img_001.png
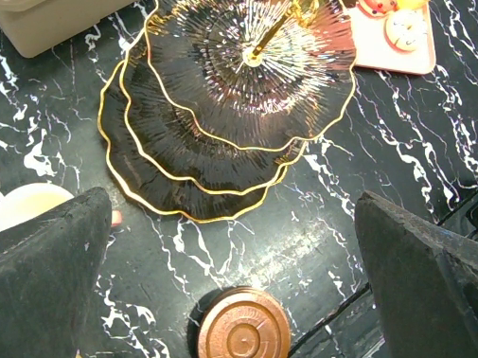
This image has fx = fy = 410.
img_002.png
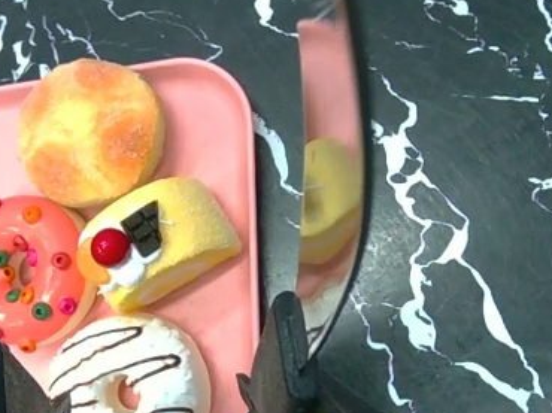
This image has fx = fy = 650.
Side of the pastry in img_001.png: right.
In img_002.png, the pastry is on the left.
